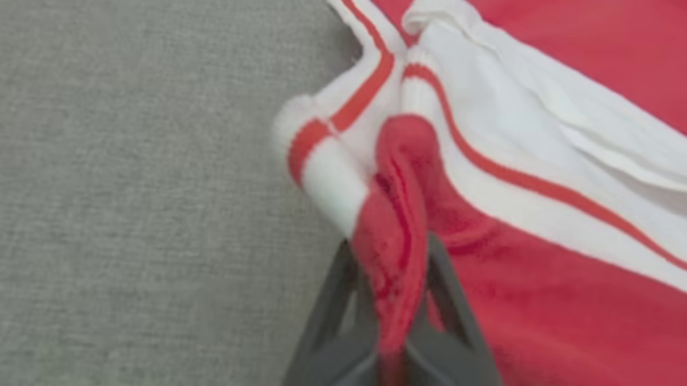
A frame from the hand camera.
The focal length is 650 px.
depth to the spot at x=37, y=72 (inches) = 8.0
the spot at x=232, y=338 depth (from camera) (inches) = 5.7
depth of the spot at x=37, y=39 (inches) = 8.5
the spot at x=654, y=93 to the spot at x=37, y=39 straight line (inches) = 8.2
the spot at x=288, y=57 depth (from camera) (inches) = 8.7
extra camera distance the spot at x=654, y=93 compared to the spot at x=196, y=131 (inches) = 1.3
